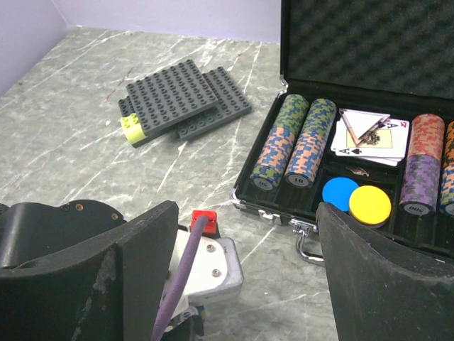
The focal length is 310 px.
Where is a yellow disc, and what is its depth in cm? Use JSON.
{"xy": [369, 204], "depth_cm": 37.9}
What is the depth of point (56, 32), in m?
0.813
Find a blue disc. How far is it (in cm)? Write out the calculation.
Position in the image: (340, 193)
Edges: (324, 185), (350, 196)
Size in the image = sqrt((350 - 324)^2 + (196 - 185)^2) = 28 px
Actual size ≈ 3.5 cm
Depth = focal length * actual size / size in the image = 310 * 3.5 / 28 = 38.8 cm
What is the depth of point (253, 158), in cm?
43.5
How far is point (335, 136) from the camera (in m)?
0.438
